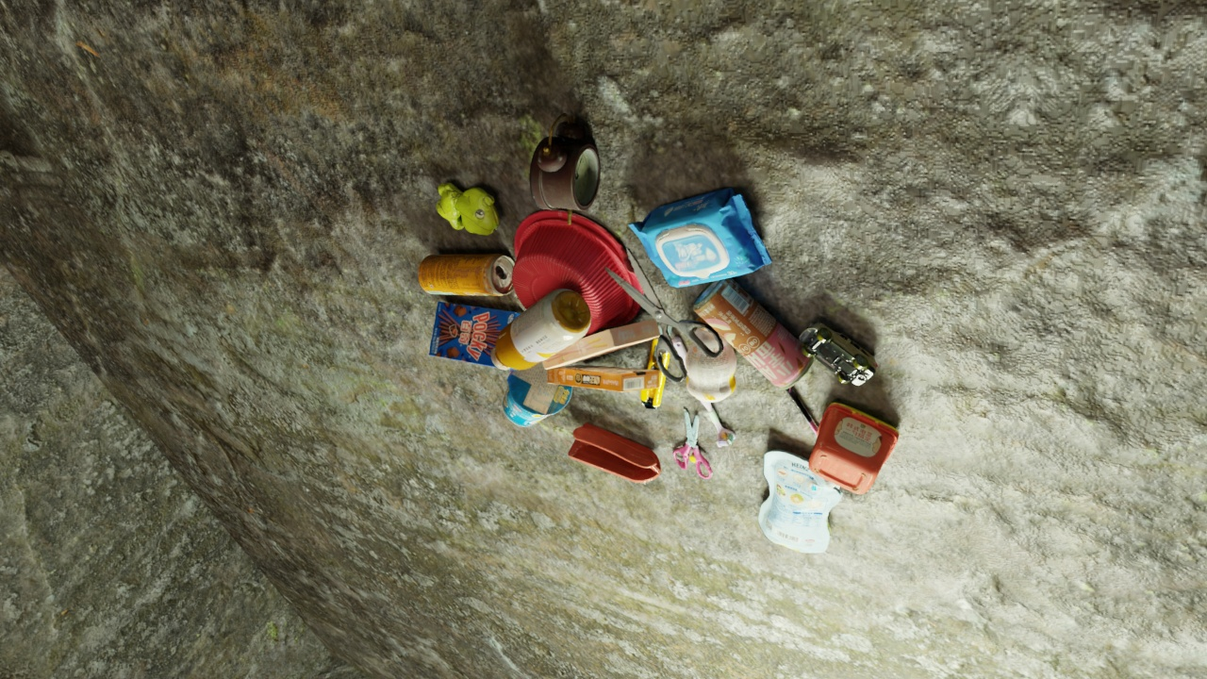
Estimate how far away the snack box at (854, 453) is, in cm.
104.8
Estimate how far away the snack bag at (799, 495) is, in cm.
120.9
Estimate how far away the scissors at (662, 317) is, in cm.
104.5
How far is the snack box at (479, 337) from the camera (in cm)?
129.4
